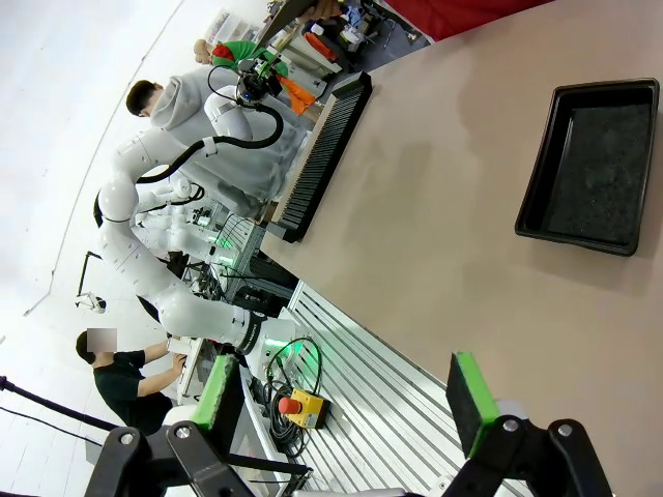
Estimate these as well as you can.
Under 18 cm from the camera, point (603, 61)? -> no
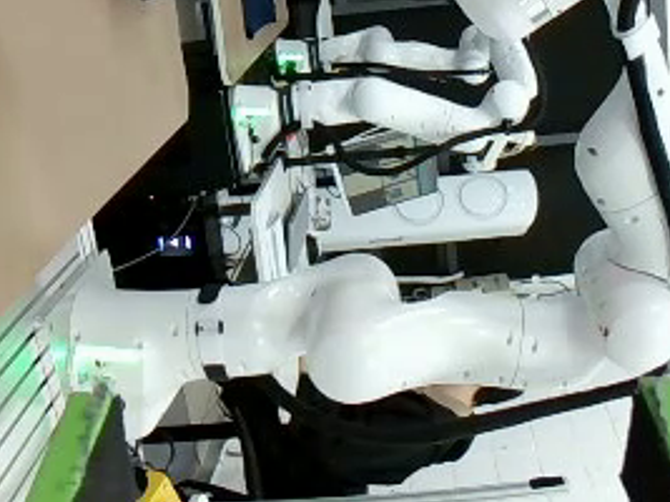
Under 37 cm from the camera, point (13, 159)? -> no
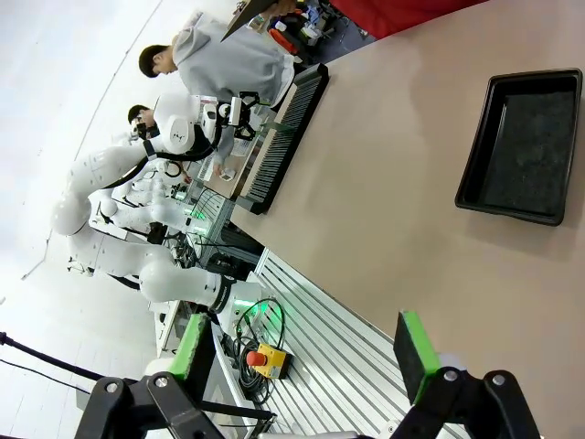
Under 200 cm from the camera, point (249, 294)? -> yes
